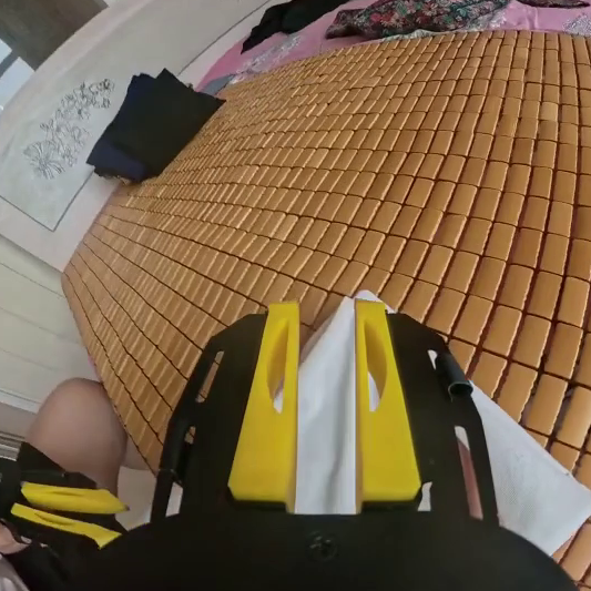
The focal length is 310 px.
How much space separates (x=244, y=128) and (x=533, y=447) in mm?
698

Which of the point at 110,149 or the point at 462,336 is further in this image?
the point at 110,149

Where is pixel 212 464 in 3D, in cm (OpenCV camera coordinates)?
(-1.9, 3.8, 6.3)

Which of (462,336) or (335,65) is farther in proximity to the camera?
(335,65)

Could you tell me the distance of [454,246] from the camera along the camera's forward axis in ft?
0.82

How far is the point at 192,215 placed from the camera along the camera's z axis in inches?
21.02

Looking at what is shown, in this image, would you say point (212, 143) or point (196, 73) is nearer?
point (212, 143)

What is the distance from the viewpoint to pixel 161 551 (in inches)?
1.64

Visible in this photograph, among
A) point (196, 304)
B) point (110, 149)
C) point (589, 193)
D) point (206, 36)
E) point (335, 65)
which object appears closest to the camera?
point (589, 193)

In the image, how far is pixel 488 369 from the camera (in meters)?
0.19

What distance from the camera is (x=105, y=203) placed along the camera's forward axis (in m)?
1.00

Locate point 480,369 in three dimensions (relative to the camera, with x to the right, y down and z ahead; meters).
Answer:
(0.132, 0.053, 0.194)

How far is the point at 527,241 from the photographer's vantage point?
0.703ft

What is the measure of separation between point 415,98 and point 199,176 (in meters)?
0.44

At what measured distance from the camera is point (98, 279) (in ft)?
2.23

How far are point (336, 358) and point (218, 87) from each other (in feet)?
3.55

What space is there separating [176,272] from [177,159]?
45.4cm

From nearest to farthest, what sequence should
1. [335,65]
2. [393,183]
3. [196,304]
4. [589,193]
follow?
1. [589,193]
2. [393,183]
3. [196,304]
4. [335,65]

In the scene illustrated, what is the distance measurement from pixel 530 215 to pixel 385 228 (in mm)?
140

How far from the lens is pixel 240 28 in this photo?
110.9cm

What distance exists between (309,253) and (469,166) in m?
0.20

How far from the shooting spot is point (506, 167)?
25.3 cm

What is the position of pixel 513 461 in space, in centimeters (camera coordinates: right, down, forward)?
(13.2, 10.2, 14.4)
